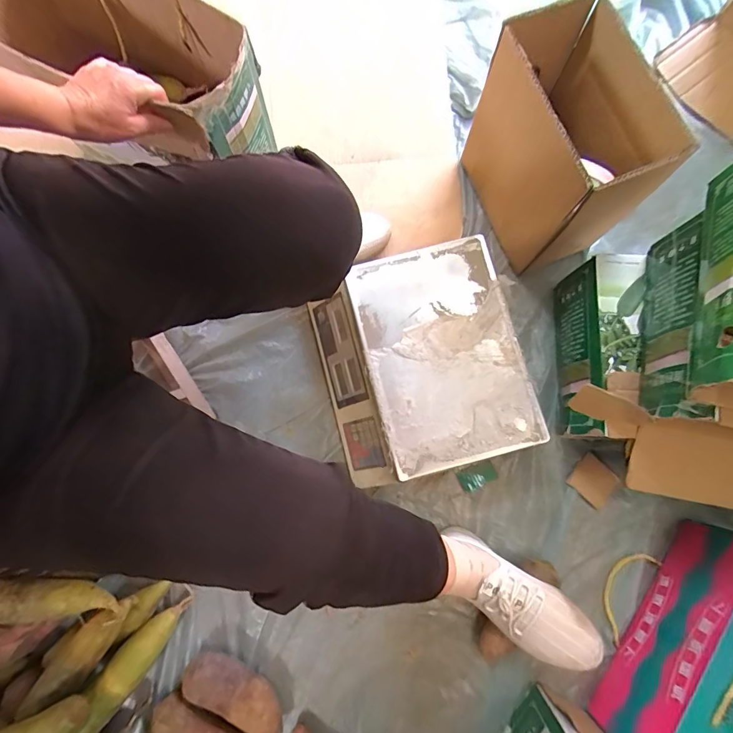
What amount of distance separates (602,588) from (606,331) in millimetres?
410

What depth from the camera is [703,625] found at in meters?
0.54

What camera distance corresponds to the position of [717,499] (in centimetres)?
57.1

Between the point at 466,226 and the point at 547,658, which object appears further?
the point at 466,226

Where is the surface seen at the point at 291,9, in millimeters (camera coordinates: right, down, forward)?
(-183, -877, 997)

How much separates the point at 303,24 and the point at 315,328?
0.83 metres

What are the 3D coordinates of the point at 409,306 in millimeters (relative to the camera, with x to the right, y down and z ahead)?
(67, -91, 623)

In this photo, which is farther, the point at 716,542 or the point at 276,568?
the point at 716,542

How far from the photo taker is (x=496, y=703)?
62.2 cm

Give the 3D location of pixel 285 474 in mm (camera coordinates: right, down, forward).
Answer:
(-69, 92, 346)

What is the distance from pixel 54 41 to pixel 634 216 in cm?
102.4

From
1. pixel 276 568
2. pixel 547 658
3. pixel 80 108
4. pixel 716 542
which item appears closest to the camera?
pixel 276 568

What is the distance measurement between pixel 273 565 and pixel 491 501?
0.46m

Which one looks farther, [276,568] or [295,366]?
[295,366]

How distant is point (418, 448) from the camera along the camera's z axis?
0.59 metres

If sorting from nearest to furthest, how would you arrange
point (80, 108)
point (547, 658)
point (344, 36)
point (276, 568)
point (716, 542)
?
point (276, 568) → point (80, 108) → point (547, 658) → point (716, 542) → point (344, 36)

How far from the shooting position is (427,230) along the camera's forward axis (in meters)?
0.77

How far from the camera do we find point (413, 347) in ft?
1.99

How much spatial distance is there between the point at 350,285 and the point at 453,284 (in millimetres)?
160

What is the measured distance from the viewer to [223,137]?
55.9 cm

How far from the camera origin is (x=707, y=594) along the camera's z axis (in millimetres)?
558

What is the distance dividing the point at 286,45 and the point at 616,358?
1.07 meters

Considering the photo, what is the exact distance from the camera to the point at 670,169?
509 mm
